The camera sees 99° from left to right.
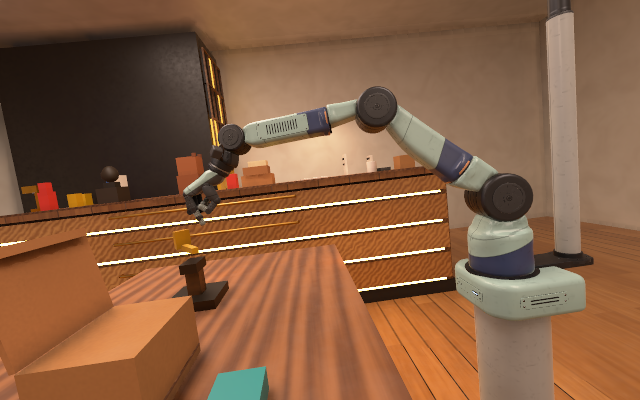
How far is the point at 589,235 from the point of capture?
10.804ft

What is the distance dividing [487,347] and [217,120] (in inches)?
137.02

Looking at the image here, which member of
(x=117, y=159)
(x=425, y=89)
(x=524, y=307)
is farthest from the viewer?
(x=425, y=89)

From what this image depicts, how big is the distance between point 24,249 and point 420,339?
1873 mm

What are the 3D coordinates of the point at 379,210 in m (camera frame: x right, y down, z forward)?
(0.474, 0.084, 2.203)

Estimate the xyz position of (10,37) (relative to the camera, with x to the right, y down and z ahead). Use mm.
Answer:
(-3450, -1811, 3083)

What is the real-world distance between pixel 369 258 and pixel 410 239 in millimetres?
366

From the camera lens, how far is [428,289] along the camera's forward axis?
2.29 m

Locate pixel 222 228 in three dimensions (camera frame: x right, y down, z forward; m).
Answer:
(-0.752, 0.220, 2.132)

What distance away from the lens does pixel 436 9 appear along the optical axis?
11.574 ft

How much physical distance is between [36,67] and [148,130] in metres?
1.33

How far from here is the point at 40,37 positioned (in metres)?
3.15

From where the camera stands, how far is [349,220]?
2194mm

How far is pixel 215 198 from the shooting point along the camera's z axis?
735 millimetres

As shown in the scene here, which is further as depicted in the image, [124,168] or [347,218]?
[124,168]

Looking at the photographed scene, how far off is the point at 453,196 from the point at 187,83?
13.137 ft

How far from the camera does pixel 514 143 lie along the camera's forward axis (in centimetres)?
433.2

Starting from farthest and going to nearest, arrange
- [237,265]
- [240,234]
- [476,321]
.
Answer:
[240,234]
[237,265]
[476,321]

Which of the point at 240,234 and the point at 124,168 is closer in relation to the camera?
the point at 240,234

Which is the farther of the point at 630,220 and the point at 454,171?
the point at 630,220

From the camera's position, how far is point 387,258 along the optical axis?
226.7 cm

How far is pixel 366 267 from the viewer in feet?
7.33

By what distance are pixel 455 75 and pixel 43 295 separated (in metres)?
4.94
